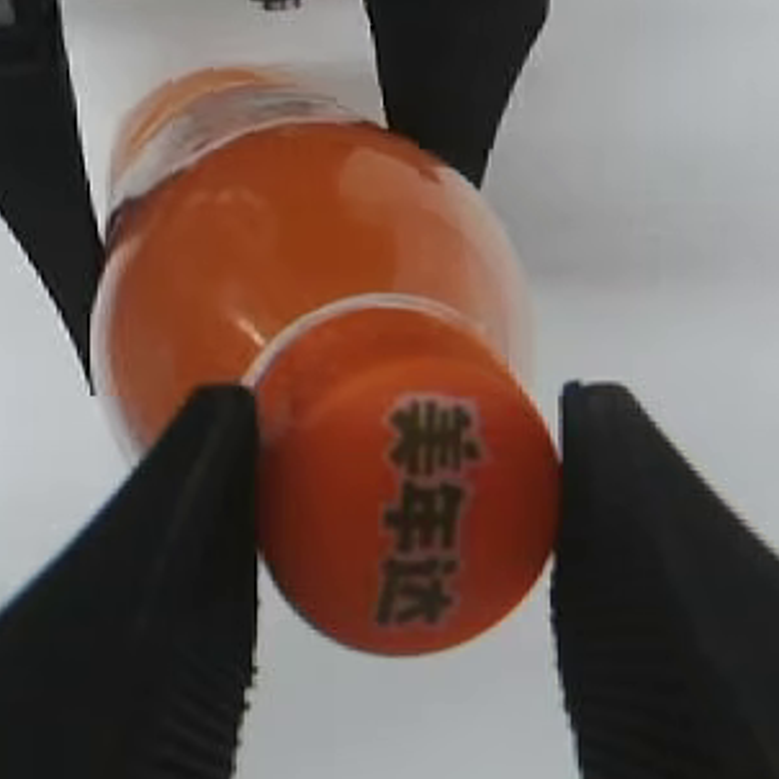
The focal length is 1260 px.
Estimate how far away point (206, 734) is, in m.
0.094
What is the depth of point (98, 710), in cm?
7.1
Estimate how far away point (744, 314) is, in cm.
38.8
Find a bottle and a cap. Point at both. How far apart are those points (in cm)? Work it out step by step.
Bottle: pixel (296, 253), depth ≈ 15.2 cm
Cap: pixel (410, 479), depth ≈ 11.3 cm
Difference in the image plane ≈ 2.4 cm
Depth difference = 15.2 - 11.3 = 3.9 cm
Distance = sqrt(difference in the image plane^2 + depth difference^2) = sqrt(2.4^2 + 3.9^2) = 4.6 cm
